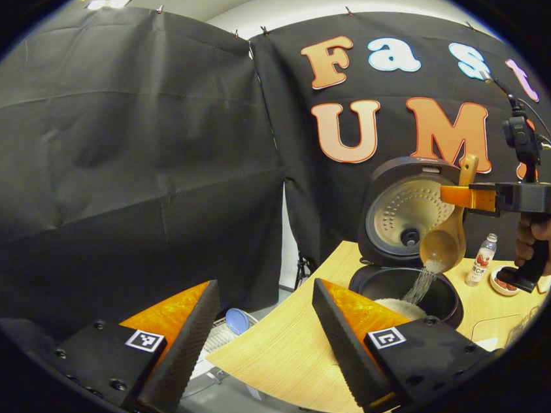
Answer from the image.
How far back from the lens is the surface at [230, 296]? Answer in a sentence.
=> The depth is 990 millimetres.
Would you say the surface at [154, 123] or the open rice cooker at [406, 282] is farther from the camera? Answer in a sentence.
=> The farther one is the surface at [154, 123].
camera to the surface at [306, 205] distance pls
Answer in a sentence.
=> The depth is 1207 millimetres.
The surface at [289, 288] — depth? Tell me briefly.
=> 1518 millimetres.
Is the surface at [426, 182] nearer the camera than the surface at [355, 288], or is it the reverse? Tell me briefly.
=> The surface at [426, 182].
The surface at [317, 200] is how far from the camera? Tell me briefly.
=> Estimated at 1185 millimetres.
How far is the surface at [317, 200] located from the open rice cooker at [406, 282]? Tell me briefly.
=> Around 841 millimetres.
